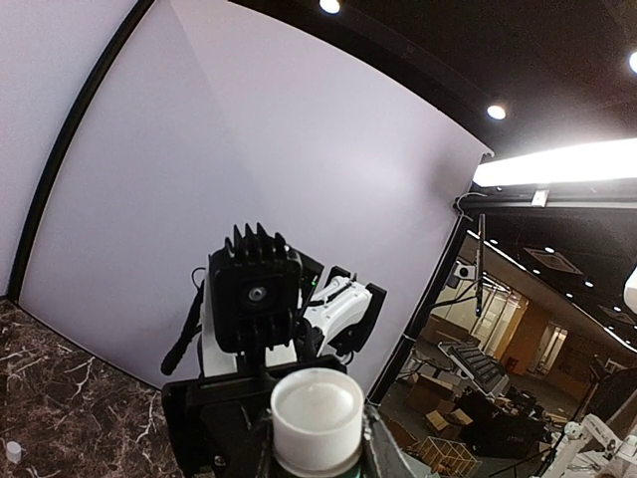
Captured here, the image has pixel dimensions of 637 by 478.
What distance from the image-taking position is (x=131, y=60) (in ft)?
2.297

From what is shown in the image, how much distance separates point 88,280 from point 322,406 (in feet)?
2.833

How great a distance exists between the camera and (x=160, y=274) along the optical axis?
2.465 feet

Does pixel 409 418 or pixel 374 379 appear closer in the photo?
pixel 374 379

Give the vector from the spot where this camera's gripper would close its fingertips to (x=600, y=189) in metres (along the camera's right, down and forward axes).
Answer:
(0.436, -0.131, 0.290)

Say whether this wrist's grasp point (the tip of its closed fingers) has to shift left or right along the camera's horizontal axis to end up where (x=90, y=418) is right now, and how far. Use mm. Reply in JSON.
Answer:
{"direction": "left", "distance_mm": 411}

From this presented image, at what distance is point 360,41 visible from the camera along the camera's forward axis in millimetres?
2326

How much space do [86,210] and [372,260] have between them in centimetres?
71.9

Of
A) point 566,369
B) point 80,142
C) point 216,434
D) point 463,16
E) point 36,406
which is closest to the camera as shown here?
point 216,434

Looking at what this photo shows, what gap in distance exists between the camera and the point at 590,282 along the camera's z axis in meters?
4.125

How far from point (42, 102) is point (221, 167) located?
18.10 inches

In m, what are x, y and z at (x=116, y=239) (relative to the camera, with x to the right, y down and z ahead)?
(-0.464, -0.002, 0.732)

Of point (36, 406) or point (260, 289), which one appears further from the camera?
point (36, 406)

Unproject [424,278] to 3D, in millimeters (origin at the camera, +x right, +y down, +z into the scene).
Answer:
(292, 96, 837)

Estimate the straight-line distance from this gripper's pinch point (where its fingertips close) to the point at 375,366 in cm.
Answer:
81.2

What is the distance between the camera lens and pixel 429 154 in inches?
32.09

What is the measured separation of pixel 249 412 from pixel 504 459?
4099mm

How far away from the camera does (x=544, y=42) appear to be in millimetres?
1560

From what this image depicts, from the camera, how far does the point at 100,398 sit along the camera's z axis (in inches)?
21.70

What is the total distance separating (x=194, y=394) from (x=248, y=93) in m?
0.737

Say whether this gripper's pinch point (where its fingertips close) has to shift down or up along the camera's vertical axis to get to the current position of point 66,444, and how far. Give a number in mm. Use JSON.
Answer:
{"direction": "down", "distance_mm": 280}

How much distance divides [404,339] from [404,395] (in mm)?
3216

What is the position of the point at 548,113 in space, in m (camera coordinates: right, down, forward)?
(1.848, -0.986, 2.073)

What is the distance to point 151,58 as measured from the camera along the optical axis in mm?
707

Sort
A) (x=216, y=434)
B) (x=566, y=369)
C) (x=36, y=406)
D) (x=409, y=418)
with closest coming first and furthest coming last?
(x=216, y=434) < (x=36, y=406) < (x=409, y=418) < (x=566, y=369)

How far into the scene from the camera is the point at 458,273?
82.9cm

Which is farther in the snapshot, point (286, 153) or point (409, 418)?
point (409, 418)
